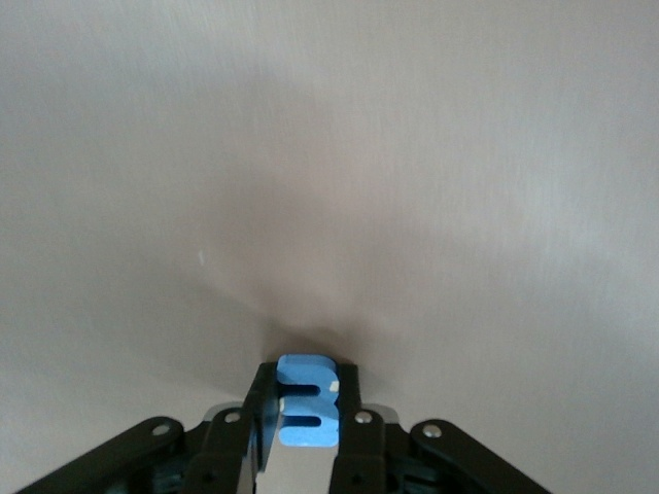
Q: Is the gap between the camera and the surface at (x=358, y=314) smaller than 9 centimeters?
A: nope
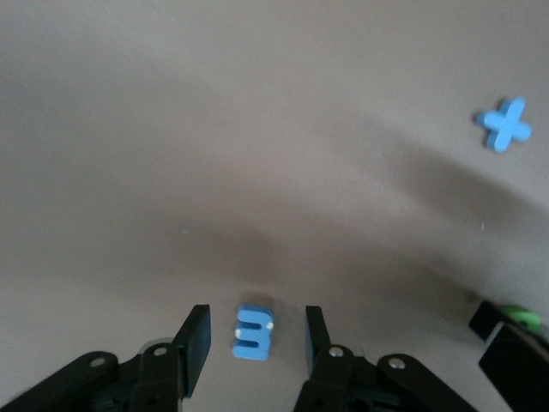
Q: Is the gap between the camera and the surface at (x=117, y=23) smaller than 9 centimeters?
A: nope
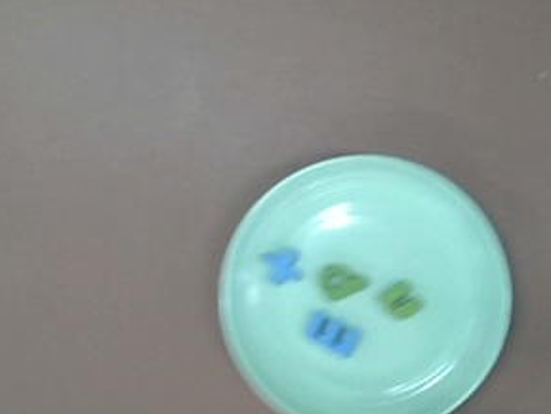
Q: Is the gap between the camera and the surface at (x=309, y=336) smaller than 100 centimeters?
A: yep
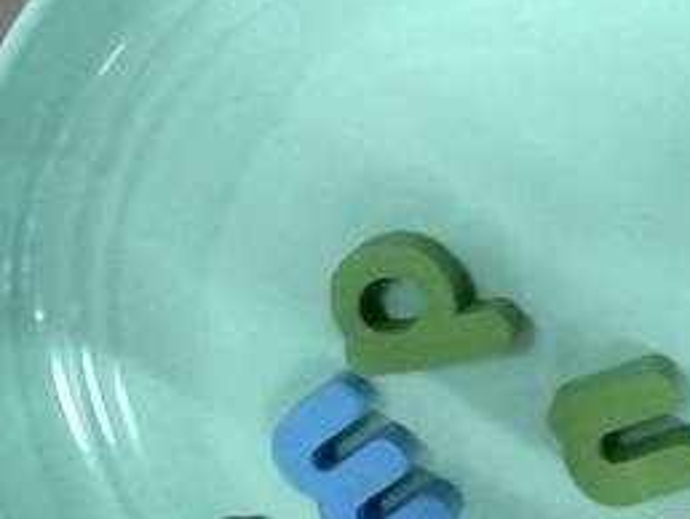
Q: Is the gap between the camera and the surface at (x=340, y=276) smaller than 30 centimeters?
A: yep
